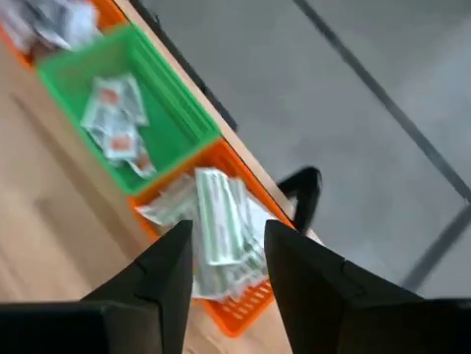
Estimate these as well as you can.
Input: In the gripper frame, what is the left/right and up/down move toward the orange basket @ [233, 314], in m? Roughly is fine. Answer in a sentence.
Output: To center the orange basket @ [233, 314] on the tool axis, the gripper moves 0.02 m to the right and 0.15 m down.
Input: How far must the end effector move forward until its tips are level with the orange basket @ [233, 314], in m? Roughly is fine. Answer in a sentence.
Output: Ignoring sideways offset, the orange basket @ [233, 314] is ahead of the fingertips along the approach axis by 0.12 m.
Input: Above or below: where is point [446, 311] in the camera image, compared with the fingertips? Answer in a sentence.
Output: Point [446, 311] appears below the fingertips in the camera image.
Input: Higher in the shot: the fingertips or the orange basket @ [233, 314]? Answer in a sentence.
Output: In the shot, the fingertips appear higher than the orange basket @ [233, 314].
